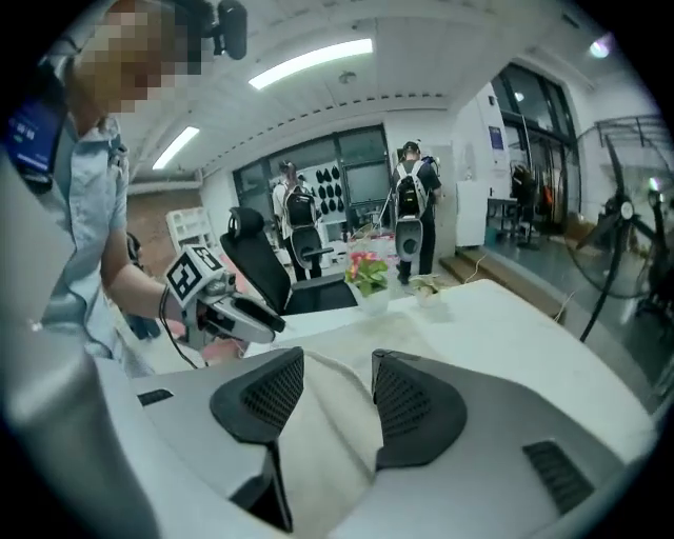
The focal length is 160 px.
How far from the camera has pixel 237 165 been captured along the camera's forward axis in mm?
2912

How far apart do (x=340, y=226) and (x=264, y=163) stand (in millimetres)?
2293

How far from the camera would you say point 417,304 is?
375 mm

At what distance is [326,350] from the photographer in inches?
11.48

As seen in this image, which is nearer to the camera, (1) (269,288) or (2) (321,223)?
(1) (269,288)

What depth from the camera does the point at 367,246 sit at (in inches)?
106.52

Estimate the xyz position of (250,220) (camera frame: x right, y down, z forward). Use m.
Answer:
(-0.475, -0.285, 0.775)

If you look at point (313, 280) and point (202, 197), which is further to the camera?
point (202, 197)

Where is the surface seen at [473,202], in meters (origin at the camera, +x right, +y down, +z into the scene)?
(2.064, -1.077, 1.882)

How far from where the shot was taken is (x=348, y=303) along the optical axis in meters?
0.983

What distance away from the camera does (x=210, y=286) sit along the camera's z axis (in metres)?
0.197

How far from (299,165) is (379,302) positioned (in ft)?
11.699

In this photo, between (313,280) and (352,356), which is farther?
(313,280)

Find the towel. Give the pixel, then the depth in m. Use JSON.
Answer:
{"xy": [331, 420], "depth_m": 0.168}

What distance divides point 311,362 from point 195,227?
446.0 centimetres

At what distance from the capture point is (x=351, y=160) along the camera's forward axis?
272.0 centimetres

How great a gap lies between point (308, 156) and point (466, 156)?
288.1cm

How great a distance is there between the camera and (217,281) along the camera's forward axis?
218mm
